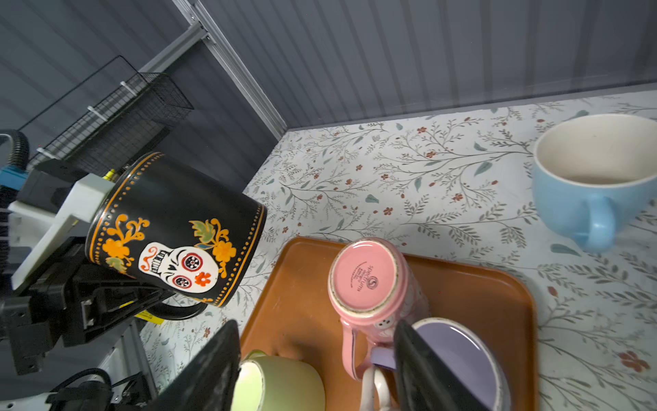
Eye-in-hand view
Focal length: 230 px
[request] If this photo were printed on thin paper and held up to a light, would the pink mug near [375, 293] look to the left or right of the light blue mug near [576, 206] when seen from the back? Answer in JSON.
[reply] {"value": "right"}
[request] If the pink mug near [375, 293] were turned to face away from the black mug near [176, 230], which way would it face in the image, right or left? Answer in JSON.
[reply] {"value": "right"}
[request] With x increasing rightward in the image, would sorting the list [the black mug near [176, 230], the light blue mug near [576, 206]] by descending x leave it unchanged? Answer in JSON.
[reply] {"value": "no"}
